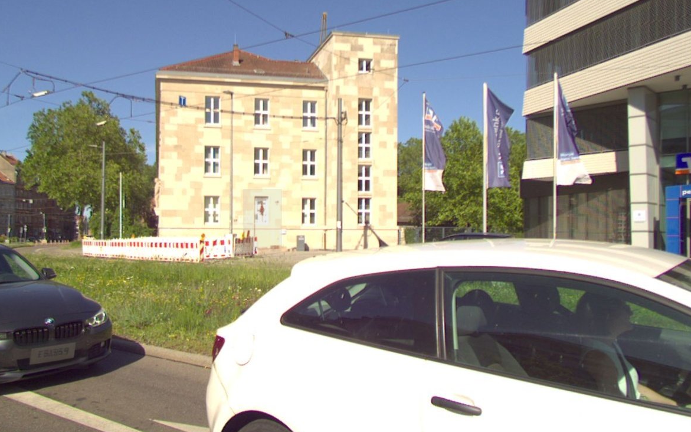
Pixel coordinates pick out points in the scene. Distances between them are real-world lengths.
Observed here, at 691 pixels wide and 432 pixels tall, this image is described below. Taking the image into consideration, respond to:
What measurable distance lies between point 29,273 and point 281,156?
1441 inches

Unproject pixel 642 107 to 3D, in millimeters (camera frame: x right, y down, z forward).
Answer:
(13971, -5042, 30645)

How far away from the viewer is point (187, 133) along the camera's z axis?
134 ft

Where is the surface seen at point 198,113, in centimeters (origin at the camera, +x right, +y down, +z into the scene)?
(-1049, -715, 4106)

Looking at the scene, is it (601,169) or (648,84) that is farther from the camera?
(601,169)

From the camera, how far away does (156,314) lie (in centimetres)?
859

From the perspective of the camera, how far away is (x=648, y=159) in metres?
30.8

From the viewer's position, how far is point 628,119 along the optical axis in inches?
1219

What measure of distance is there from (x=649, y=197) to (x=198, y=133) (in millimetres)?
27339

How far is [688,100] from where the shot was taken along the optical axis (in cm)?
3170

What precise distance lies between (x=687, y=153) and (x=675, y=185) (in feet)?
9.46

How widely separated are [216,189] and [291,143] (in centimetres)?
649

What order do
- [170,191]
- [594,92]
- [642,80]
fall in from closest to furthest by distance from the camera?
1. [642,80]
2. [594,92]
3. [170,191]

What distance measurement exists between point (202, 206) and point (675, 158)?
27777 millimetres

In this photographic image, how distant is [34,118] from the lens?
62.4 metres

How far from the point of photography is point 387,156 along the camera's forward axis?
43.9 m

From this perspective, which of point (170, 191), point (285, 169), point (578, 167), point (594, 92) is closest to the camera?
point (578, 167)

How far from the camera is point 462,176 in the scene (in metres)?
67.0

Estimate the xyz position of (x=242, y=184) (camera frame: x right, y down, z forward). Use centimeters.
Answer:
(-748, -222, 4190)

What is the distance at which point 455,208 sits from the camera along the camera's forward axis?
6988cm

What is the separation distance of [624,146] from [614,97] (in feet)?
8.38

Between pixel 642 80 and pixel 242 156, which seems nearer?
pixel 642 80

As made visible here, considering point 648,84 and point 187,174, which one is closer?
point 648,84
